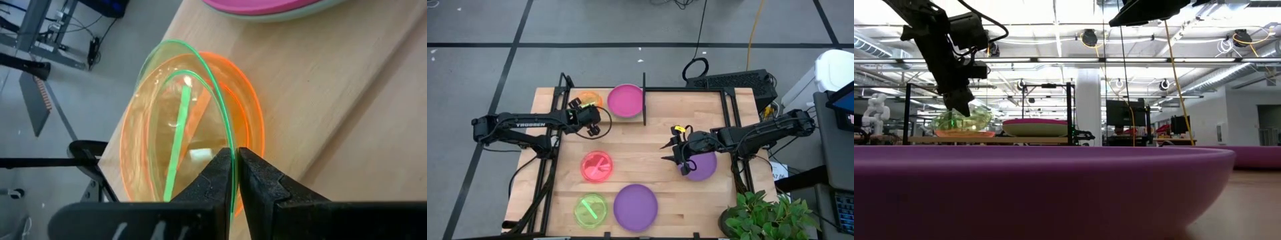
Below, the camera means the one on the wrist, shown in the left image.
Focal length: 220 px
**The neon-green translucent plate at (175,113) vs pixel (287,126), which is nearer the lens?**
Pixel (287,126) sits closer.

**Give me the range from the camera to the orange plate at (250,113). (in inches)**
It's 6.3in away.

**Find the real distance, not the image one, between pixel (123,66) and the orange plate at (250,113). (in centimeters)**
About 191.9cm.

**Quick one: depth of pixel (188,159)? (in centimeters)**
That's 17.8cm.

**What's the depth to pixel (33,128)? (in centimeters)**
The depth is 266.5cm.

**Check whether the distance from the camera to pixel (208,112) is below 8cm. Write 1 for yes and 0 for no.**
0

